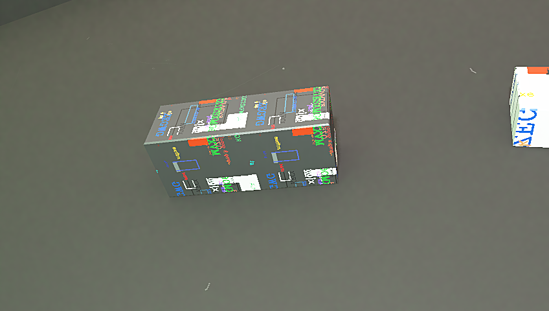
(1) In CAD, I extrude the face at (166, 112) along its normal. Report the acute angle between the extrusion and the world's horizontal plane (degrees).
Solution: 90
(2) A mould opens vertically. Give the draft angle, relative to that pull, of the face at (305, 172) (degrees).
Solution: 0
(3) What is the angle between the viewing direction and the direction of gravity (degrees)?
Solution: 50
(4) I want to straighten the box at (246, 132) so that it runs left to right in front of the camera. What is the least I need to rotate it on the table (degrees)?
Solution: 4
